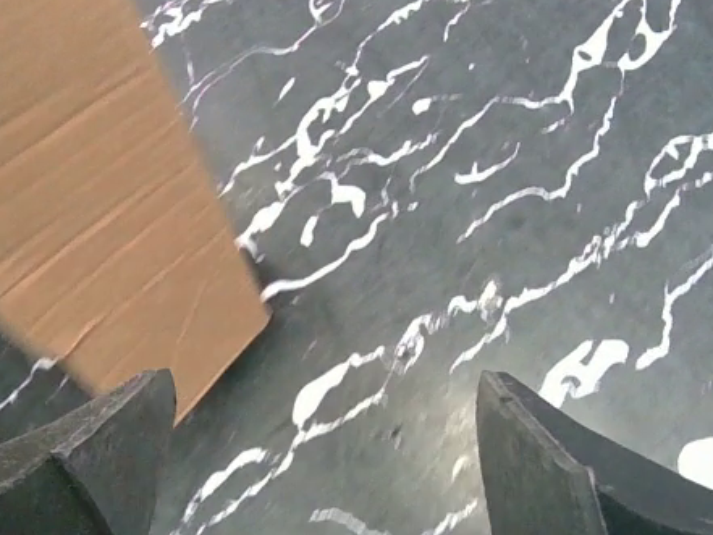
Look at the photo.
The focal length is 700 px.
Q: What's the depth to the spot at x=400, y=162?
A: 10.9 inches
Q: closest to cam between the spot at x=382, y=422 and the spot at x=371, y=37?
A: The spot at x=382, y=422
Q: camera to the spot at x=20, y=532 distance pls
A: 3.2 inches
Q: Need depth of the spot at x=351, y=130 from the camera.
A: 11.3 inches
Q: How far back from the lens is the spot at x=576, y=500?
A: 3.3 inches
